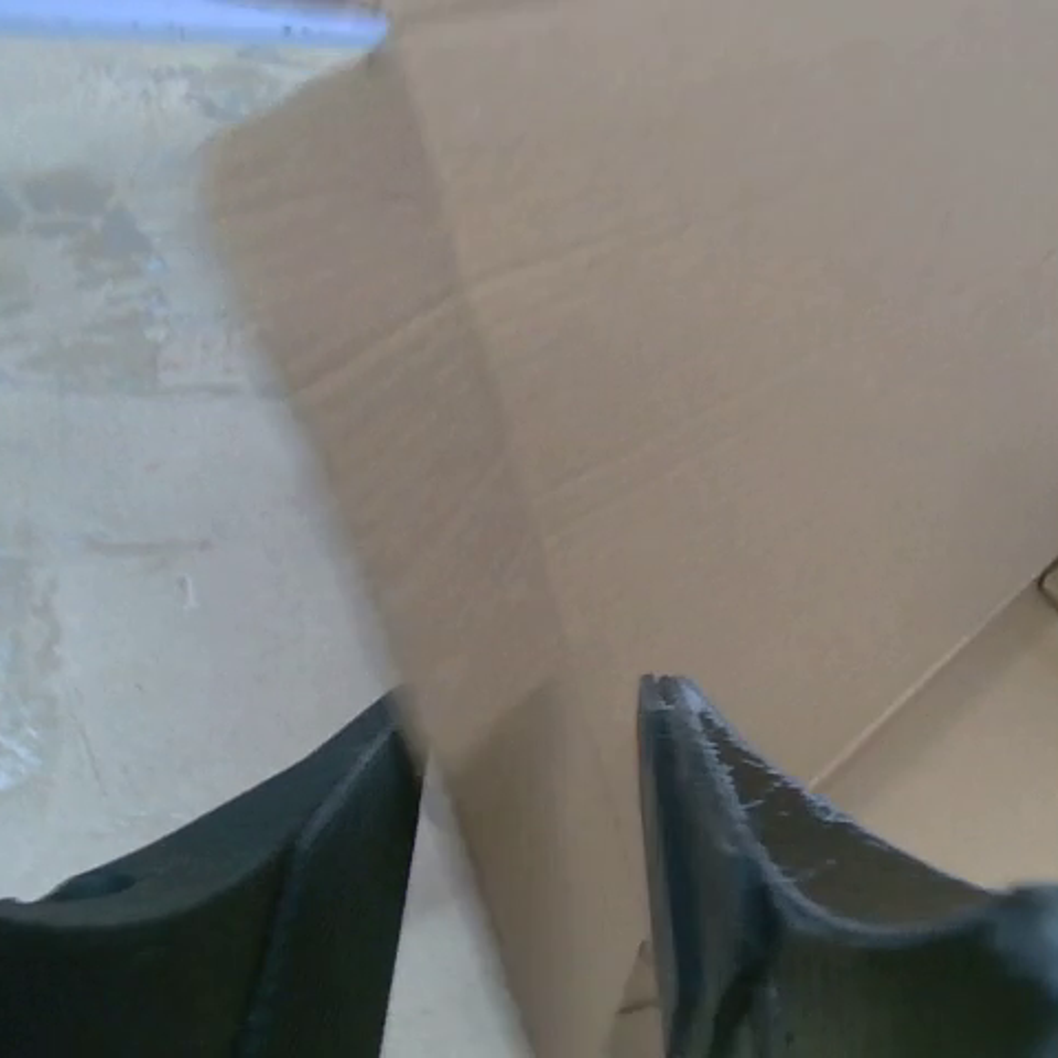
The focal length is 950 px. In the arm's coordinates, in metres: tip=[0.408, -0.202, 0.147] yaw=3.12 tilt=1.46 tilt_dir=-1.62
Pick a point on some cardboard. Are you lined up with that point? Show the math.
Cardboard: pixel (739, 369)
Going straight down, the gripper lands at: (540, 698)
Offset right in the picture ≈ 0.035 m
Offset up in the picture ≈ 0.069 m
Picture right, in the arm's axes = (cos(yaw), sin(yaw)) = (cos(3.12), sin(3.12)) = (-1.000, 0.022)
Picture up, in the arm's axes = (-sin(yaw), cos(yaw)) = (-0.022, -1.000)
Move = offset right * picture right + offset up * picture up = 0.035 * (-1.000, 0.022) + 0.069 * (-0.022, -1.000) = (-0.037, -0.068) m
New position = tip + move = (0.408, -0.202) + (-0.037, -0.068) = (0.371, -0.270) m
Length of the move = sqrt((-0.037)^2 + (-0.068)^2) = 0.077 m
Lined up (within 0.02 m)? 0.077 >= 0.02, so no
